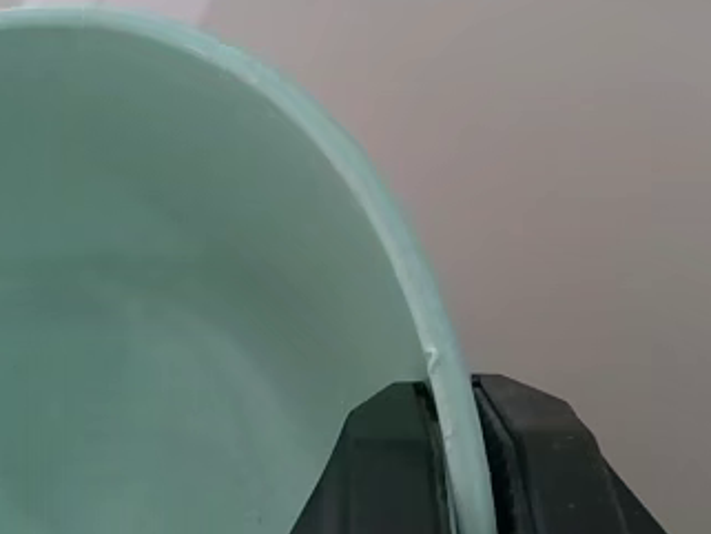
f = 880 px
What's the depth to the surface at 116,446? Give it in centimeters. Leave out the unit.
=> 13.3
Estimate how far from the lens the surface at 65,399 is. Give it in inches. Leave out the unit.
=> 5.4
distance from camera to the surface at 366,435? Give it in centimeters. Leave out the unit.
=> 7.2
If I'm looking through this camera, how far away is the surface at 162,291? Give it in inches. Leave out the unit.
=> 5.2
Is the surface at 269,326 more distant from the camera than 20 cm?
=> Nope
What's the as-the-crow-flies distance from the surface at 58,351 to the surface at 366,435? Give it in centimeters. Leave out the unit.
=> 8.3
